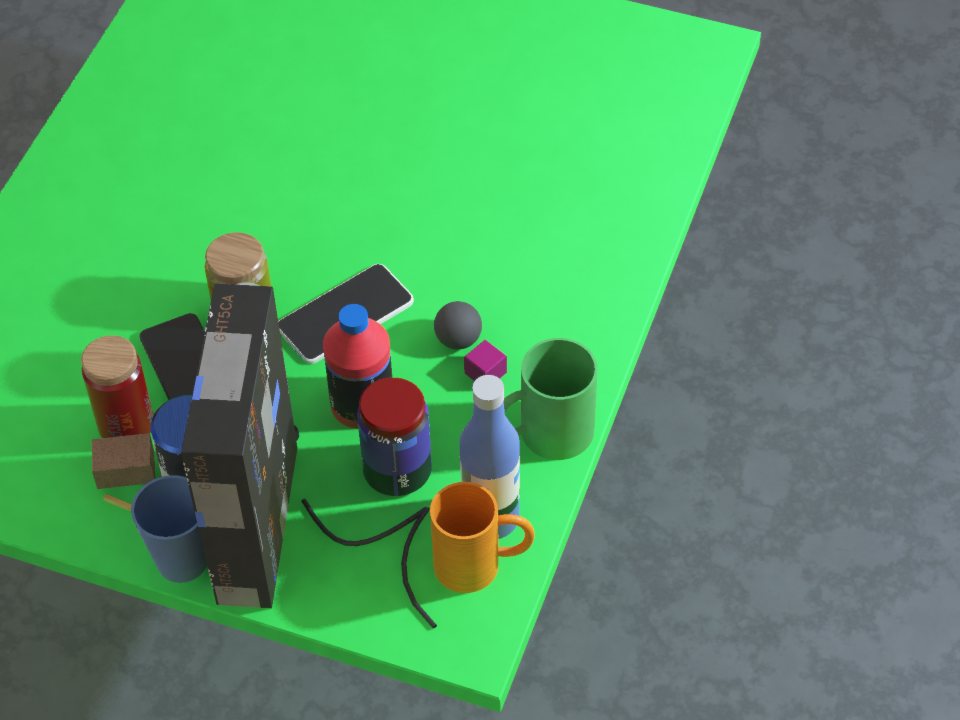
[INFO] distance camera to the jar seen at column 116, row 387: 215 cm.
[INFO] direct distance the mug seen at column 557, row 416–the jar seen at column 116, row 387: 46 cm.
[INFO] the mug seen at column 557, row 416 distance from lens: 215 cm.
